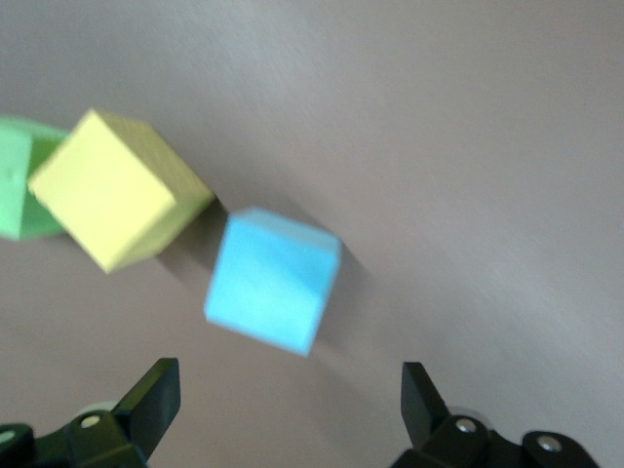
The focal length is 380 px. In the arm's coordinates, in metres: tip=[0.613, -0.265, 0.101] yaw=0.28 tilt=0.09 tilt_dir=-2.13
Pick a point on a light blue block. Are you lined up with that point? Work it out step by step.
Light blue block: pixel (278, 263)
Going straight down, the gripper lands at: (302, 338)
Error right in the image ≈ -0.012 m
Error up in the image ≈ 0.043 m
Image right, in the arm's axes = (cos(yaw), sin(yaw)) = (cos(0.28), sin(0.28)) = (0.961, 0.276)
Image up, in the arm's axes = (-sin(yaw), cos(yaw)) = (-0.276, 0.961)
Move = error right × image right + error up × image up = -0.012 × (0.961, 0.276) + 0.043 × (-0.276, 0.961) = (-0.023, 0.038) m
Goal = tip + move = (0.613, -0.265) + (-0.023, 0.038) = (0.590, -0.227) m
Distance to move = √((-0.023)² + 0.038²) = 0.044 m
Lined up (within 0.02 m)? 0.044 ≥ 0.02, so no
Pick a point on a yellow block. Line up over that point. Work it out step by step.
Yellow block: pixel (113, 184)
Going straight down, the gripper lands at: (302, 338)
Error right in the image ≈ -0.100 m
Error up in the image ≈ 0.086 m
Image right, in the arm's axes = (cos(yaw), sin(yaw)) = (cos(0.28), sin(0.28)) = (0.961, 0.276)
Image up, in the arm's axes = (-sin(yaw), cos(yaw)) = (-0.276, 0.961)
Move = error right × image right + error up × image up = -0.100 × (0.961, 0.276) + 0.086 × (-0.276, 0.961) = (-0.120, 0.055) m
Goal = tip + move = (0.613, -0.265) + (-0.120, 0.055) = (0.493, -0.210) m
Distance to move = √((-0.120)² + 0.055²) = 0.132 m
Already lined up (within 0.02 m)? 0.132 ≥ 0.02, so no
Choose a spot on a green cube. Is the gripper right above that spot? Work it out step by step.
Green cube: pixel (26, 140)
Going straight down, the gripper lands at: (302, 338)
Error right in the image ≈ -0.149 m
Error up in the image ≈ 0.111 m
Image right, in the arm's axes = (cos(yaw), sin(yaw)) = (cos(0.28), sin(0.28)) = (0.961, 0.276)
Image up, in the arm's axes = (-sin(yaw), cos(yaw)) = (-0.276, 0.961)
Move = error right × image right + error up × image up = -0.149 × (0.961, 0.276) + 0.111 × (-0.276, 0.961) = (-0.174, 0.066) m
Goal = tip + move = (0.613, -0.265) + (-0.174, 0.066) = (0.439, -0.199) m
Distance to move = √((-0.174)² + 0.066²) = 0.186 m
Lined up (within 0.02 m)? 0.186 ≥ 0.02, so no
